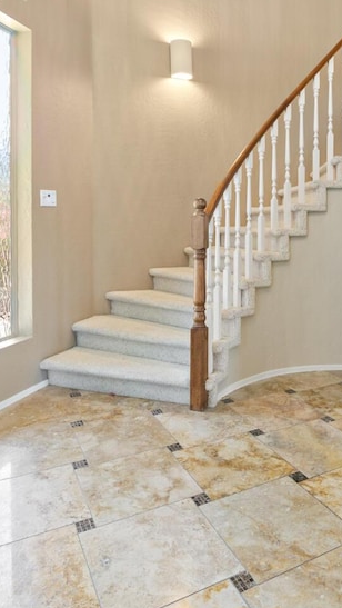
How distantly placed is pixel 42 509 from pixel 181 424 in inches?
36.8

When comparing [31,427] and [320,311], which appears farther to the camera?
[320,311]

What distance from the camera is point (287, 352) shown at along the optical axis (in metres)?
3.61

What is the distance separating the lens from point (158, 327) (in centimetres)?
363

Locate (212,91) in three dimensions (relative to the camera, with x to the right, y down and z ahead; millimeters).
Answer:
(405, -2074, 4249)

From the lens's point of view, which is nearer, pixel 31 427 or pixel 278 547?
pixel 278 547

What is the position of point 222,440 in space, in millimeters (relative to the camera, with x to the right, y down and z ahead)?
(300, 711, 2685)

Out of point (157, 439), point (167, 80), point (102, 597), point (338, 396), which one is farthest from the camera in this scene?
point (167, 80)

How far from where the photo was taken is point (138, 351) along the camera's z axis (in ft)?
11.6

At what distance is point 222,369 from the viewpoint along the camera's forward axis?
123 inches

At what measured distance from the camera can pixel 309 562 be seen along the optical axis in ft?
5.81

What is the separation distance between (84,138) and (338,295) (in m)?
2.39

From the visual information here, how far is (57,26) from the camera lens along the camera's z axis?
10.8ft

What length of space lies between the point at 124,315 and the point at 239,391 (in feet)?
3.96

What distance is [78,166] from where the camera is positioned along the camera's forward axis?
12.1 ft

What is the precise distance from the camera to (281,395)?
3.27 metres

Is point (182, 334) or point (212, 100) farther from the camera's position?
point (212, 100)

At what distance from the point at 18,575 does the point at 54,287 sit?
2054 mm

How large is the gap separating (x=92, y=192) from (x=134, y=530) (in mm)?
2685

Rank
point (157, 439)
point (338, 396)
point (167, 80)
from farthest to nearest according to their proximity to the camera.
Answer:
1. point (167, 80)
2. point (338, 396)
3. point (157, 439)

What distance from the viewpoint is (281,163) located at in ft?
13.4

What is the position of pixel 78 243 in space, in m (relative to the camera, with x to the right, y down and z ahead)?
(-0.72, -0.52, 3.81)

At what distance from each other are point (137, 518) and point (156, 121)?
3.20 m
